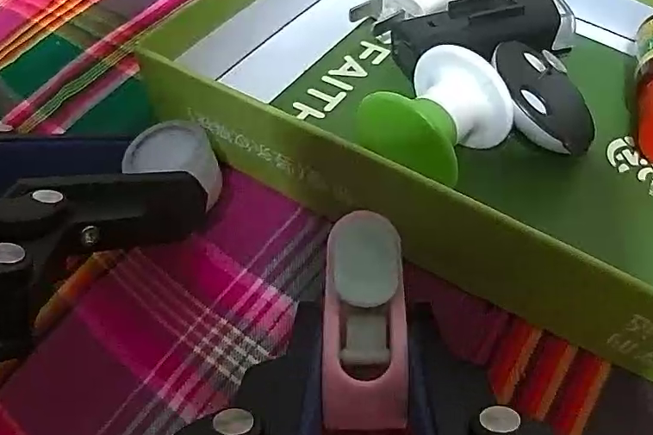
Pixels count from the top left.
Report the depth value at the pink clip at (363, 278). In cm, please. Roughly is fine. ~11 centimeters
